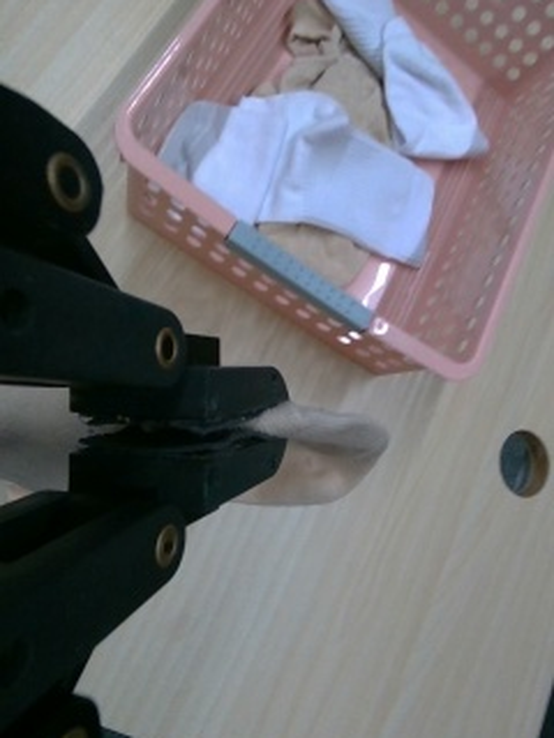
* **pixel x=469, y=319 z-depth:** 283 millimeters
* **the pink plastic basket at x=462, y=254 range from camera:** 331 millimeters
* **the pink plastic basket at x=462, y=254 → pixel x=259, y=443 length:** 279 millimeters
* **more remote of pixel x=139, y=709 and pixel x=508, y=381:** pixel x=508, y=381
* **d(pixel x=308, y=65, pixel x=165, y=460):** 326 millimeters
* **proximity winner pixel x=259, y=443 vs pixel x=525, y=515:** pixel x=259, y=443
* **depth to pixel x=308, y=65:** 325 millimeters
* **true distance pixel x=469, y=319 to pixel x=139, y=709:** 276 millimeters
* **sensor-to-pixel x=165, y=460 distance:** 79 millimeters
